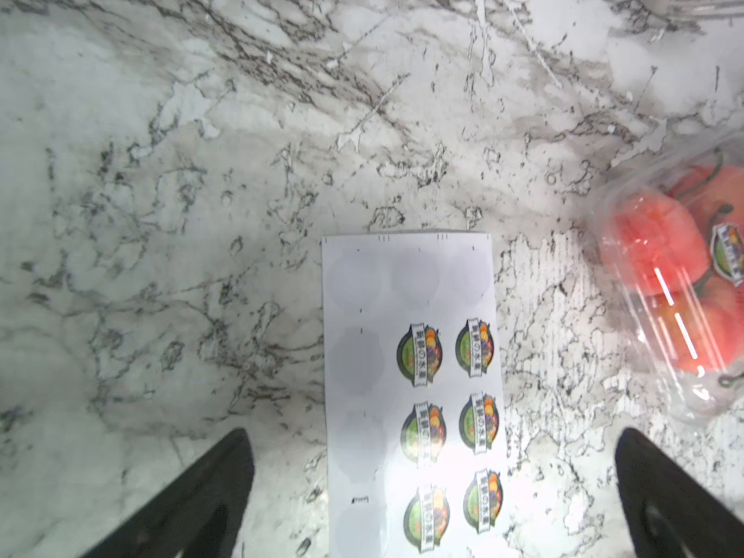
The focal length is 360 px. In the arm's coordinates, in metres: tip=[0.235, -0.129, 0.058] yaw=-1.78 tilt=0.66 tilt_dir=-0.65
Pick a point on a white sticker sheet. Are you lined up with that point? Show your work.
White sticker sheet: pixel (412, 387)
Where the gripper would land if lowered vertically: (386, 394)
Gap right in the image ≈ 0.011 m
Gap up in the image ≈ 0.002 m
Image right, in the arm's axes = (cos(yaw), sin(yaw)) = (cos(-1.78), sin(-1.78)) = (-0.208, -0.978)
Image up, in the arm's axes = (-sin(yaw), cos(yaw)) = (0.978, -0.208)
Move = gap right × image right + gap up × image up = 0.011 × (-0.208, -0.978) + 0.002 × (0.978, -0.208) = (0.000, -0.011) m
Goal = tip + move = (0.235, -0.129) + (0.000, -0.011) = (0.235, -0.140) m
Length of the move = √(0.000² + (-0.011)²) = 0.011 m
Lined up (within 0.02 m)? 0.011 < 0.02, so yes
